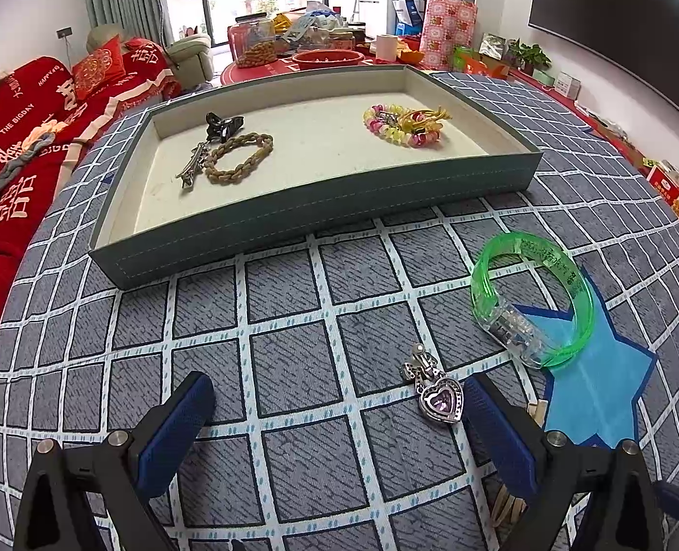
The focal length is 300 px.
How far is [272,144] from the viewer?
0.210 m

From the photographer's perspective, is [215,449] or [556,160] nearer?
[215,449]

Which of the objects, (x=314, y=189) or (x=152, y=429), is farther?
(x=314, y=189)

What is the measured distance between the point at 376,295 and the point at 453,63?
2.686 m

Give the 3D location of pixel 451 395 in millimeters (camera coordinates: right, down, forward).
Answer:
(44, 47, 106)

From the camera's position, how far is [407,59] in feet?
2.652

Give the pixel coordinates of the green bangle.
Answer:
(530, 296)

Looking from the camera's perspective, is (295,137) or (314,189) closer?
(314,189)

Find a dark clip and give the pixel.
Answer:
(222, 125)

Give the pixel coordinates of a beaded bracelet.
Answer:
(402, 125)

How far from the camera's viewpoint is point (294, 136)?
22.6 centimetres

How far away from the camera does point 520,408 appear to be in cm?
7.7

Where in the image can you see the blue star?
[598,393]

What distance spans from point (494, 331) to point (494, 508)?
78 millimetres

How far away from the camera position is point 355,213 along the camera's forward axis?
160 millimetres

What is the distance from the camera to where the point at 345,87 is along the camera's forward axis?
0.931 feet

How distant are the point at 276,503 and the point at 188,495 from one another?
3.6 centimetres

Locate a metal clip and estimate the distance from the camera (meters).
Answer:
(193, 168), 0.193 meters

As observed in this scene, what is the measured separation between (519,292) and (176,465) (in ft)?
0.549

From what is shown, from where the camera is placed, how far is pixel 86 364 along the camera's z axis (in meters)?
0.114

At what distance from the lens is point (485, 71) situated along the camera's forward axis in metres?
1.627

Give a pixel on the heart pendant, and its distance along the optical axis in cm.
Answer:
[440,397], 10.6 cm

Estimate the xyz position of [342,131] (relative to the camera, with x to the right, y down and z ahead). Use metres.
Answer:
(0.003, -0.119, 0.229)
